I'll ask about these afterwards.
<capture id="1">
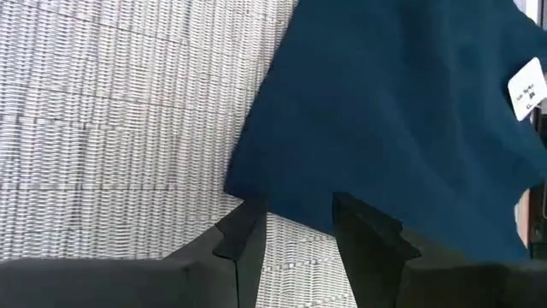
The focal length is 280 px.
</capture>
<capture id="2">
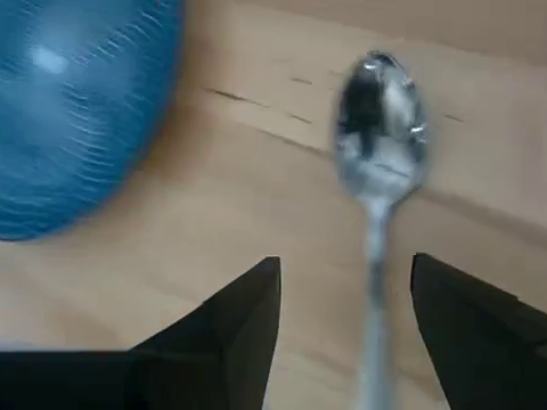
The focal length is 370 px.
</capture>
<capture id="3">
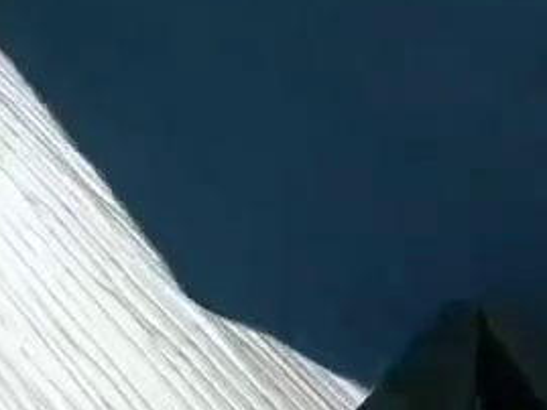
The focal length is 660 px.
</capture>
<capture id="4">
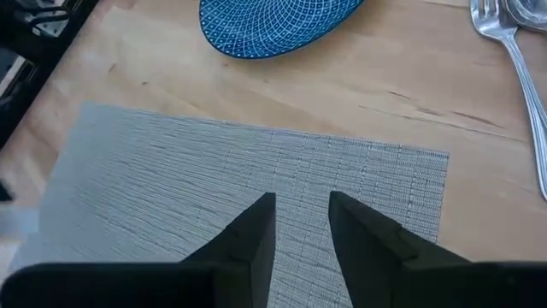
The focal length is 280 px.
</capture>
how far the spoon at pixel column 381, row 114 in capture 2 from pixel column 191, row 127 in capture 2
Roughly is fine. approximately 10 cm
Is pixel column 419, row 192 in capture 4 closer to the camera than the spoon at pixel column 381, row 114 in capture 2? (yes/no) no
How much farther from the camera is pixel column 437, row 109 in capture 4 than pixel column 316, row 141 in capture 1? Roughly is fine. 7 cm
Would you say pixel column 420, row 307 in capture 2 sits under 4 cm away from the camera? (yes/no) no
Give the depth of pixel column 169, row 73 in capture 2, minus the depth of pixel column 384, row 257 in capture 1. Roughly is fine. 12 cm
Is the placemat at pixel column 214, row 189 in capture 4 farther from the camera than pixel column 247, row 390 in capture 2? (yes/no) yes
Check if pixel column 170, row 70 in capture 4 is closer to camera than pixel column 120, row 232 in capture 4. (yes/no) no
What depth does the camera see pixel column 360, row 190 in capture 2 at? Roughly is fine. approximately 16 cm
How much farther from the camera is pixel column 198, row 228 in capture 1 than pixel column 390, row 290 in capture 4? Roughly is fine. 6 cm
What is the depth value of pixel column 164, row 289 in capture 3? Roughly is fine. approximately 17 cm
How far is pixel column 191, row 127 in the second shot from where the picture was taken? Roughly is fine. approximately 20 cm
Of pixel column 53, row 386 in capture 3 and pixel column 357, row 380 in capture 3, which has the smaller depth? pixel column 357, row 380 in capture 3
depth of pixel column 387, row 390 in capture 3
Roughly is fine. approximately 7 cm
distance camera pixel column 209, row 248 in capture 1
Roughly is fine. approximately 6 cm
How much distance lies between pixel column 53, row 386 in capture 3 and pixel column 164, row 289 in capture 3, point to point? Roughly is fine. approximately 5 cm
